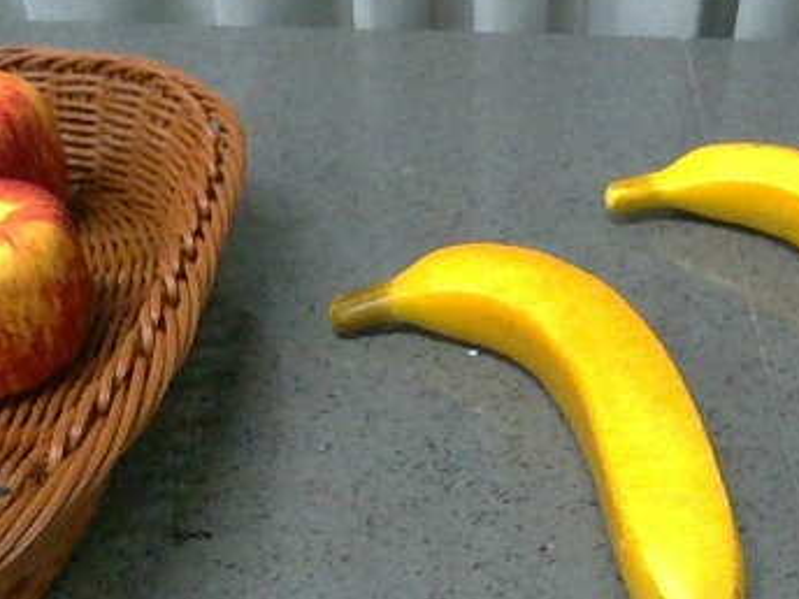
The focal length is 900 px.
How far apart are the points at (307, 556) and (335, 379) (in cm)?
8.0
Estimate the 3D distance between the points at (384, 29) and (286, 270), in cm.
29.3
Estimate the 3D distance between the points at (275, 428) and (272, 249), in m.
0.12
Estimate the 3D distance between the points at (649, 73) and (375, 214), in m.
0.24
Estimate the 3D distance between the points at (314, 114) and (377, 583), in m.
0.33
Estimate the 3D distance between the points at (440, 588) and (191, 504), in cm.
8.5
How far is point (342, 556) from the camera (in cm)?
27.2
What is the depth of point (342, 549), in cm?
27.4
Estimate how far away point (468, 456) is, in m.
0.30
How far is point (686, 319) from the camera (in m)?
0.37
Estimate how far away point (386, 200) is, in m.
0.45
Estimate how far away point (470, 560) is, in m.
0.27
